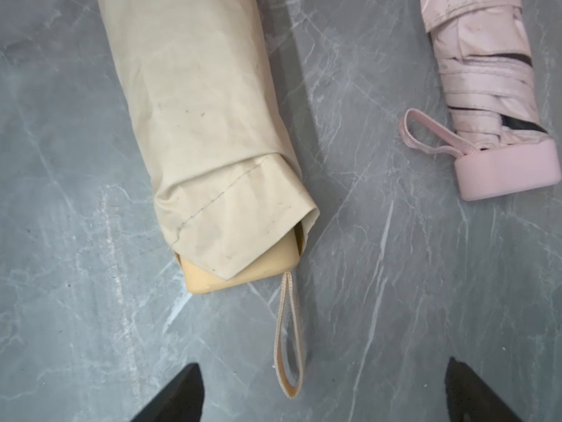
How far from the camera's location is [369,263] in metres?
0.17

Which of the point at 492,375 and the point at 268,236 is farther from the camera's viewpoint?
the point at 492,375

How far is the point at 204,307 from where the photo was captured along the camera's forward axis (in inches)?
6.68

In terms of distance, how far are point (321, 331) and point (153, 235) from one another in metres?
0.10

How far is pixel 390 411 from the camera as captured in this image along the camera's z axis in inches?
6.40

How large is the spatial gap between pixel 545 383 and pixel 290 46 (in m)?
0.24

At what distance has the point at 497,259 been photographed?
170 millimetres

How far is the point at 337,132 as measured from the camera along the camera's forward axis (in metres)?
0.18

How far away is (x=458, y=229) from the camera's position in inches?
6.77

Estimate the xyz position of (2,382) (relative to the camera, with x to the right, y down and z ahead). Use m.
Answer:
(-0.128, 0.075, 0.168)

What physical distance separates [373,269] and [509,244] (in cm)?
8.8

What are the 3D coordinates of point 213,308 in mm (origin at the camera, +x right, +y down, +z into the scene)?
(-34, 47, 170)

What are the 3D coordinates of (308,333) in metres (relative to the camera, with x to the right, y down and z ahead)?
(0.016, 0.061, 0.168)

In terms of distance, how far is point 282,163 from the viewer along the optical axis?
135 mm

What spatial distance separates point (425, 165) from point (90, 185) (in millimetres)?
186

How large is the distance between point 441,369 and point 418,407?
2.3 centimetres

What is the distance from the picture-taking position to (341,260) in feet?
0.56

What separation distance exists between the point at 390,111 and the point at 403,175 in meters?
0.04

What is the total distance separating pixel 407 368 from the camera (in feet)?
0.54

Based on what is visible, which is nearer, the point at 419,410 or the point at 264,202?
the point at 264,202

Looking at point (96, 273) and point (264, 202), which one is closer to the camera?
point (264, 202)
